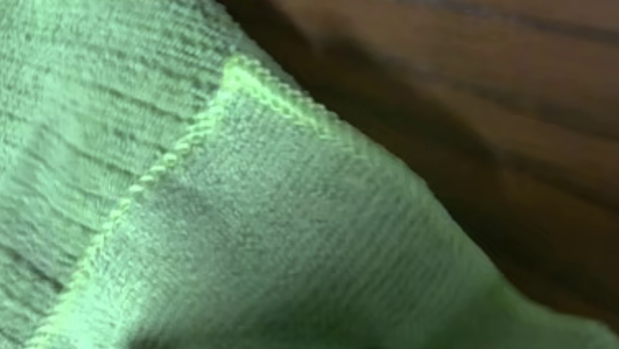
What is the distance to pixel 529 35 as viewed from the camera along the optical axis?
0.375 ft

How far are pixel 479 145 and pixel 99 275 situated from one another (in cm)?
8.2

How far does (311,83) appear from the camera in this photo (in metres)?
0.124

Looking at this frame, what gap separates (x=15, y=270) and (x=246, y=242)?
0.071 m

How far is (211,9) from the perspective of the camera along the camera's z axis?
128mm

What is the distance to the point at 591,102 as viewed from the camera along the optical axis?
11.0cm

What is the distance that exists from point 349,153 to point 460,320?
0.036m

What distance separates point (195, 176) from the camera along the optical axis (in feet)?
0.350

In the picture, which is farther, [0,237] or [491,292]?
[0,237]

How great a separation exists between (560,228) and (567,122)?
20mm

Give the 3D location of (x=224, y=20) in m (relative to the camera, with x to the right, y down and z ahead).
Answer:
(-0.021, -0.037, 0.127)

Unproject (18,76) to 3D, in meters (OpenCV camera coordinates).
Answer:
(-0.079, -0.027, 0.137)

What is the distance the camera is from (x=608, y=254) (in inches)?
4.20

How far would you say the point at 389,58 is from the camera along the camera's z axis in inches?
4.74

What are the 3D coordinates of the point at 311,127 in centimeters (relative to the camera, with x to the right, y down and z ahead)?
(0.0, -0.9, 10.5)

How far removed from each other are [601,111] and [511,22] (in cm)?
2.4

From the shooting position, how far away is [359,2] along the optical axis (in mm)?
123

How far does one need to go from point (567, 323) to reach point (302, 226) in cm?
5.2

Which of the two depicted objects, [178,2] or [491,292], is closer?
[491,292]

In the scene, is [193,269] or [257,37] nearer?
[193,269]

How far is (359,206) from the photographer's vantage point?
0.097m
